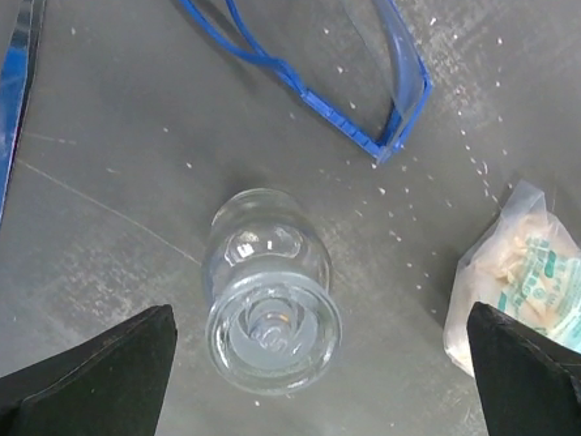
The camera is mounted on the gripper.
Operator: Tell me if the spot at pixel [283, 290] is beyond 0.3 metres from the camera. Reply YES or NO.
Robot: NO
